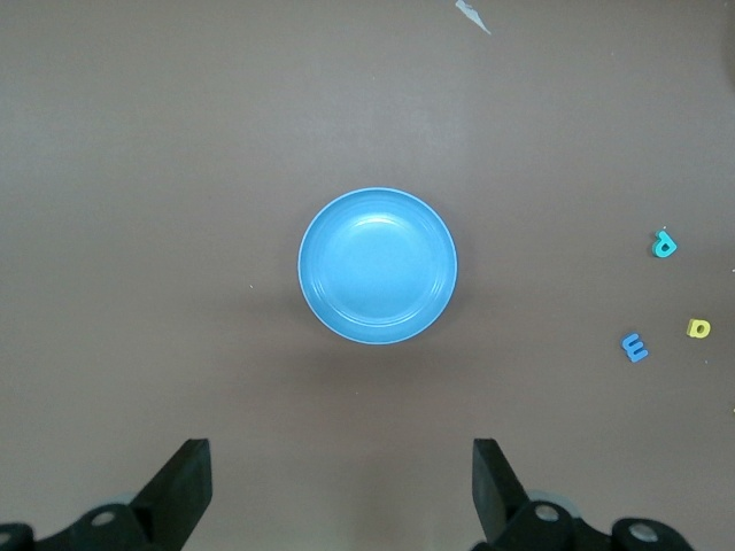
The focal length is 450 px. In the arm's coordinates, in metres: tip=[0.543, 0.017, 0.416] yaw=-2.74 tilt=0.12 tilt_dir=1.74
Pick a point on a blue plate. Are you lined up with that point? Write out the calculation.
Blue plate: pixel (379, 266)
Spot straight below the gripper: (371, 263)
Gap right in the image ≈ 0.010 m
Gap up in the image ≈ -0.004 m
Image right, in the arm's axes = (cos(yaw), sin(yaw)) = (cos(-2.74), sin(-2.74)) = (-0.920, -0.391)
Image up, in the arm's axes = (-sin(yaw), cos(yaw)) = (0.391, -0.920)
Move = gap right * image right + gap up * image up = 0.010 * (-0.920, -0.391) + (-0.004) * (0.391, -0.920) = (-0.011, 0.000) m
Target = tip + move = (0.543, 0.017) + (-0.011, 0.000) = (0.532, 0.017) m
Distance to move = sqrt((-0.011)^2 + 0.000^2) = 0.011 m
Lined up (within 0.02 m)? 0.011 < 0.02, so yes
